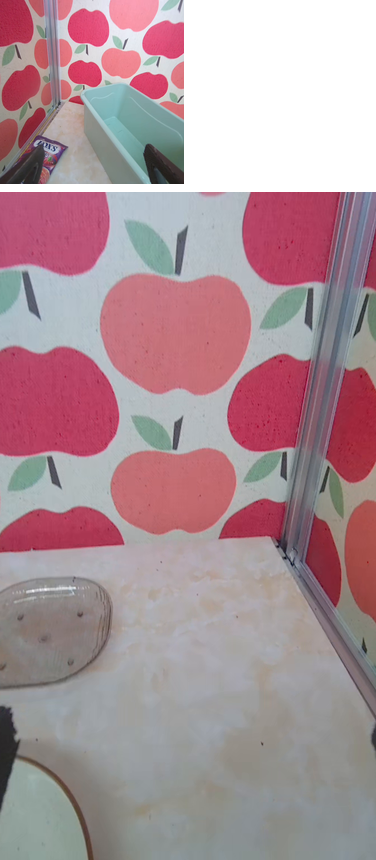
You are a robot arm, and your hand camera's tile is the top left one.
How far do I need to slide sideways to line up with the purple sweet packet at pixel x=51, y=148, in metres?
0.152 metres to the left or so.
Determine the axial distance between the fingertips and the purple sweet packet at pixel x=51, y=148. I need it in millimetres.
Around 184 millimetres forward.
